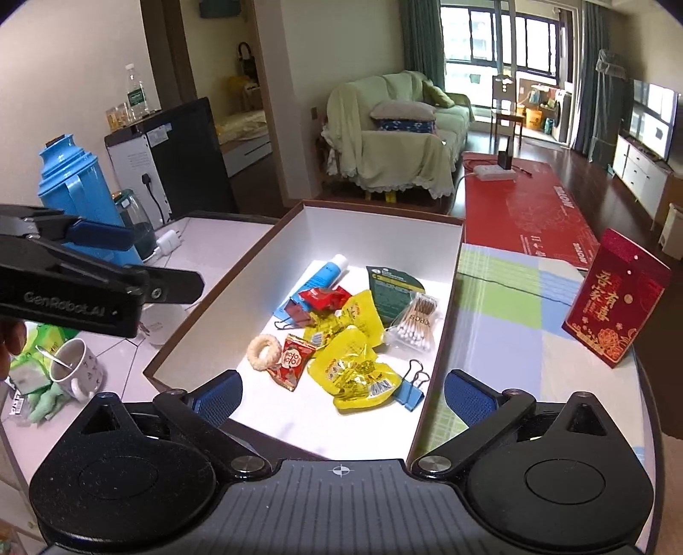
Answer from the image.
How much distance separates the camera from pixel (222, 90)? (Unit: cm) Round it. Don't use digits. three hundred sixty-nine centimetres
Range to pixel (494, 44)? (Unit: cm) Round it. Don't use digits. three hundred eight centimetres
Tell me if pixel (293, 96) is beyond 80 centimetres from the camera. yes
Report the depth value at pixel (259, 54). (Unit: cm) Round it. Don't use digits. one hundred fifty-nine centimetres
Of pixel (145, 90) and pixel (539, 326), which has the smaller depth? pixel (539, 326)
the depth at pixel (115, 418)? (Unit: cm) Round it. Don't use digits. six centimetres
